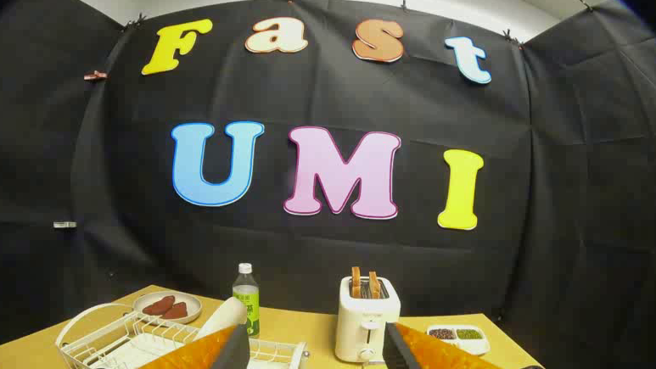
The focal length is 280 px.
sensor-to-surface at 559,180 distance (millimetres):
776
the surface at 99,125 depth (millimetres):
829
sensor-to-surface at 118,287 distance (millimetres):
795
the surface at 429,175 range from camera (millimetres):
864
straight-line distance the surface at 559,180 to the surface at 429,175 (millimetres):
546
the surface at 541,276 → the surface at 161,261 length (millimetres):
1401
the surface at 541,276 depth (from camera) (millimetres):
756
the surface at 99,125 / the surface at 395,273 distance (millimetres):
1309
